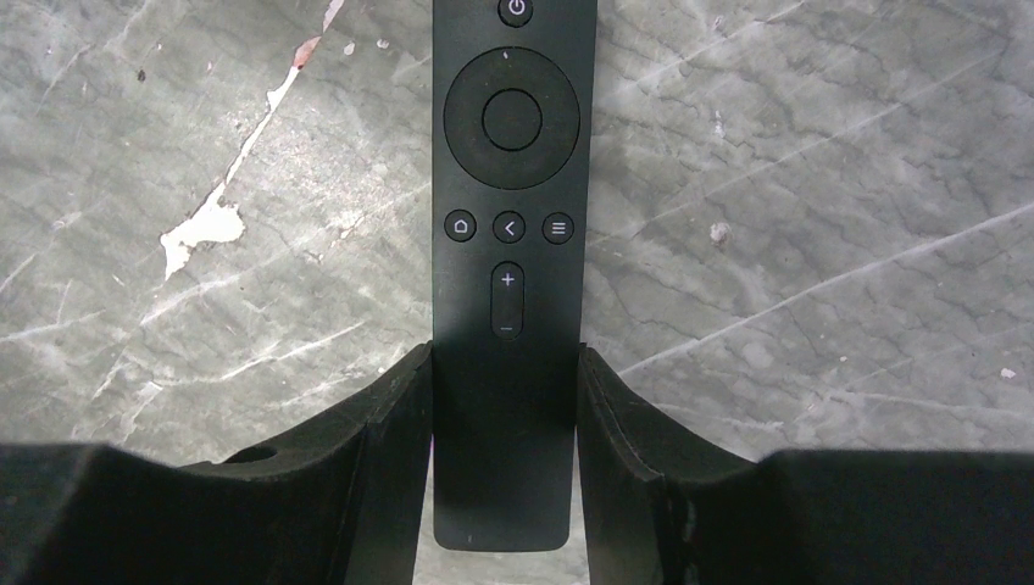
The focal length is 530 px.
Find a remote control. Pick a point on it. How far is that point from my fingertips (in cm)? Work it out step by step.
Where the fingertips would meet: pixel (506, 356), depth ~ 14.9 cm
Remote control: pixel (515, 45), depth ~ 12.4 cm
Forward = object depth - fingertip depth = 12.4 - 14.9 = -2.5 cm
Right of the fingertips ~ 0.3 cm
Down from the fingertips ~ -7.6 cm
Distance = sqrt(forward**2 + right**2 + down**2) = sqrt((-2.5)**2 + 0.3**2 + (-7.6)**2) = 8.0 cm
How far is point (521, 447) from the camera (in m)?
0.145
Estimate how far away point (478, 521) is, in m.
0.149
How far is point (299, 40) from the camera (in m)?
0.138
